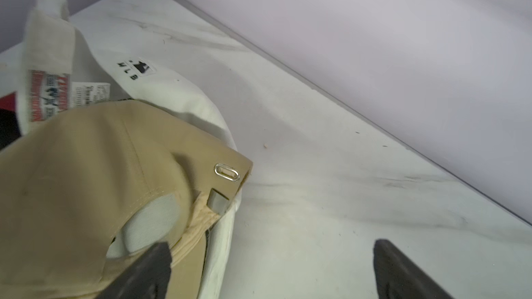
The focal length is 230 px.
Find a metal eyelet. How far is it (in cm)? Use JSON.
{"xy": [227, 172], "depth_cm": 20.2}
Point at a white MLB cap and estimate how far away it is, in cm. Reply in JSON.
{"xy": [172, 90], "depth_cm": 23.4}
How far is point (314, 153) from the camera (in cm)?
33.8
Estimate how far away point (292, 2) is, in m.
0.342
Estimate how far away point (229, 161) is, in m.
0.204
